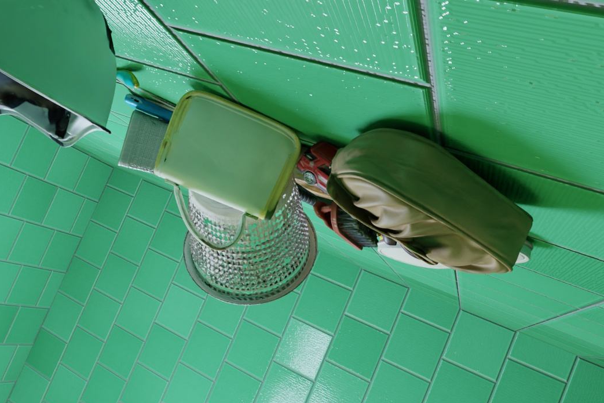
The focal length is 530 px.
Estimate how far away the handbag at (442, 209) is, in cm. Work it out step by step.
Opposite edges: (337, 150), (515, 262)
Real size ≈ 21.5 cm
Size in the image = √((515 − 337)² + (262 − 150)²) = 210 px
Depth = focal length × real size / size in the image = 530 × 21.5 / 210 = 54.3 cm
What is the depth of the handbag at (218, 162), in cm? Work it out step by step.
Opposite edges: (163, 137), (285, 187)
Real size ≈ 16.8 cm
Size in the image = √((285 − 163)² + (187 − 137)²) = 132 px
Depth = focal length × real size / size in the image = 530 × 16.8 / 132 = 67.5 cm
